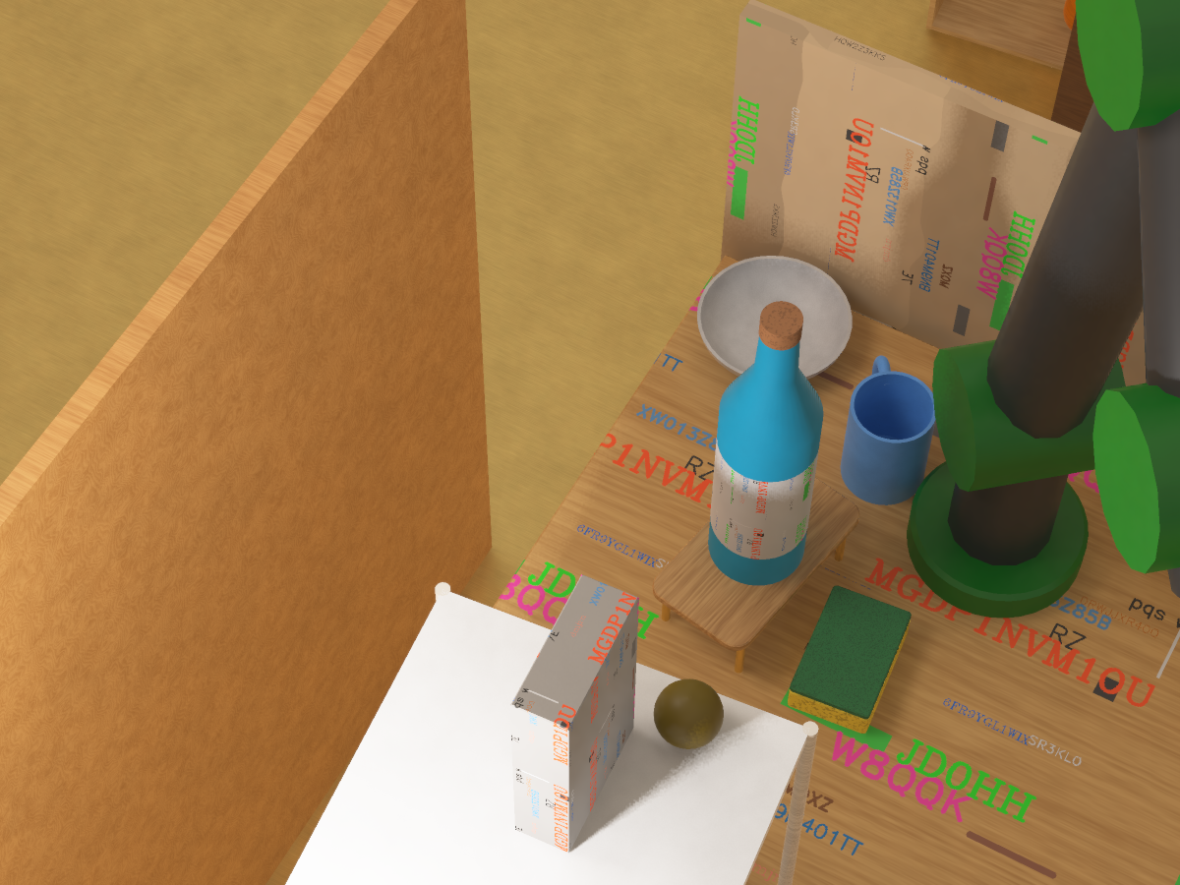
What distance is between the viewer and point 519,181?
3.28m

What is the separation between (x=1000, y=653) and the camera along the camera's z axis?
209.5cm

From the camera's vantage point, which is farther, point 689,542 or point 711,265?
point 711,265

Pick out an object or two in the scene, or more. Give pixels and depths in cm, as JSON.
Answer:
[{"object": "box", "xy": [574, 712], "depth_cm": 154.4}, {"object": "bowl", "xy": [760, 286], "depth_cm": 227.7}]

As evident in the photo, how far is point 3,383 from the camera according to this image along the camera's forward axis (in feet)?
10.20

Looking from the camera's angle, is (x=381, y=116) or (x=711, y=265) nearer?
(x=381, y=116)

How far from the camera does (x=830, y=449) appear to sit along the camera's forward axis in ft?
7.22

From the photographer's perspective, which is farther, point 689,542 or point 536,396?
point 536,396

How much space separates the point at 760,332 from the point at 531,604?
0.39 metres

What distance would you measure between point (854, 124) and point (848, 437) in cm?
25.1

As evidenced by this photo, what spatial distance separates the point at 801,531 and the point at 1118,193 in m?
0.49

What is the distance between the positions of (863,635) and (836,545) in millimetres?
74

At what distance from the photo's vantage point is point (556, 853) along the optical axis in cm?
168.1

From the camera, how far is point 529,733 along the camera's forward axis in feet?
5.13

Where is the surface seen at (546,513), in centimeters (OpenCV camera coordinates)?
(-5.0, 8.1, 301.5)

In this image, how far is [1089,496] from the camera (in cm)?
217.6

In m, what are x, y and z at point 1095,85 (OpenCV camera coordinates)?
(0.293, -0.207, 1.530)

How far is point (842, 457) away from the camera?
2.18m
